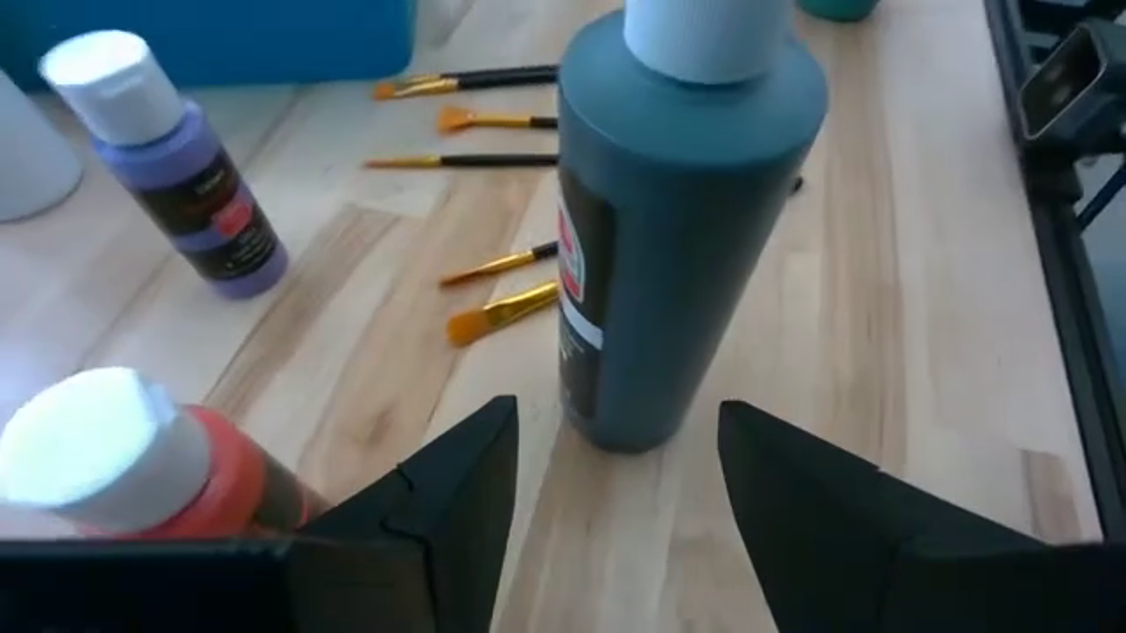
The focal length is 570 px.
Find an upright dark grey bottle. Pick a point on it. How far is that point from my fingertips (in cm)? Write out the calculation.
Where the fingertips would meet: at (620, 421), depth ≈ 11.0 cm
Upright dark grey bottle: at (678, 229), depth ≈ 10.4 cm
Forward = object depth - fingertip depth = 10.4 - 11.0 = -0.6 cm
Right of the fingertips ≈ 1.0 cm
Down from the fingertips ≈ -3.6 cm
Total distance = √(forward² + right² + down²) = √((-0.6)² + 1.0² + (-3.6)²) = 3.8 cm
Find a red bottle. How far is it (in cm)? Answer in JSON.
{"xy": [122, 475], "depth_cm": 10.0}
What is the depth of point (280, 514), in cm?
14.4
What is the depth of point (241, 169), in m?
0.275
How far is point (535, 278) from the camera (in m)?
0.244
